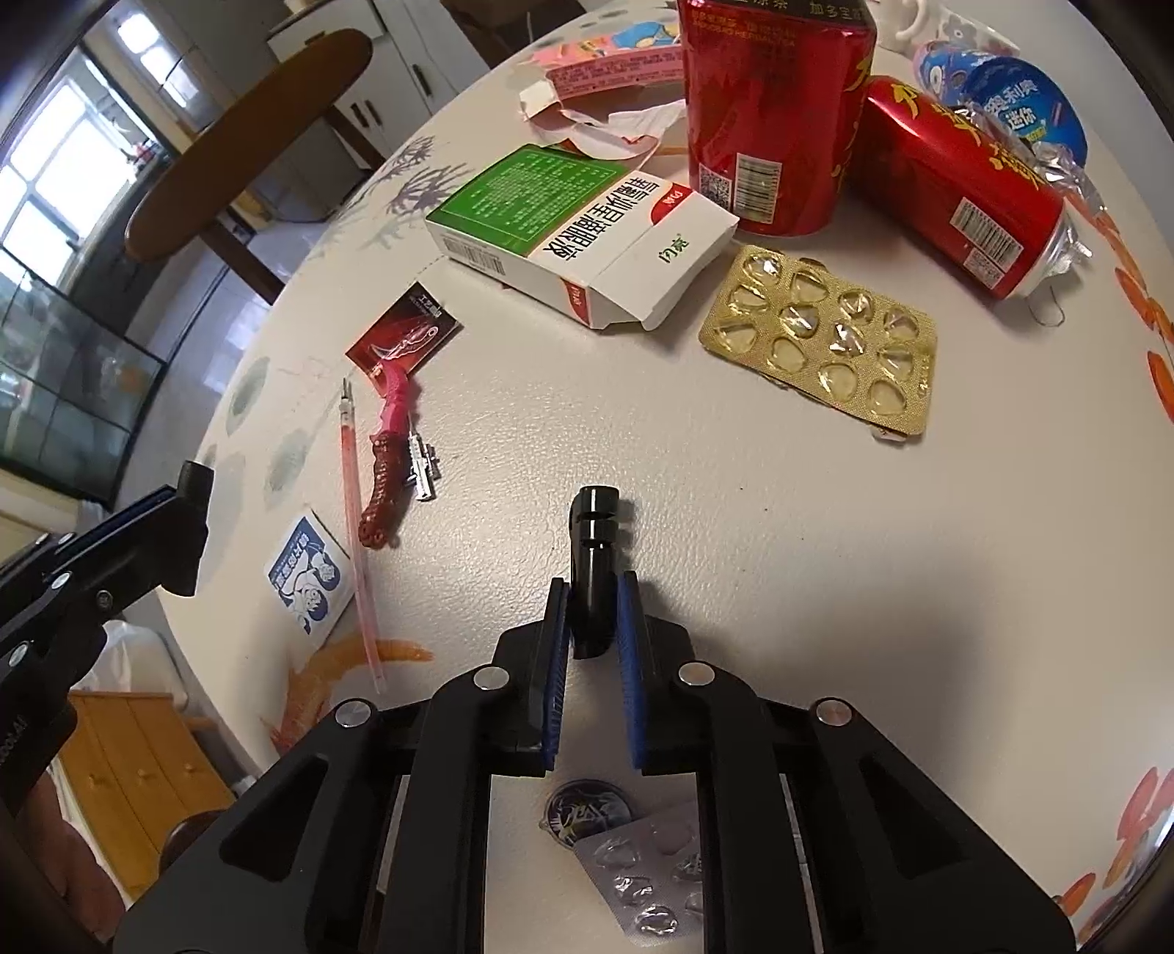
Going straight from the little black pen cap at x=596, y=539 to the green-and-white medicine box at x=579, y=219 covers 11 centimetres.
In terms of distance to the camera, between the white table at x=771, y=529 and the pink pen refill the larger belongs to the pink pen refill.
The upright red can at x=771, y=110 and the pink toy knife at x=388, y=456 sit about 17 centimetres from each other.
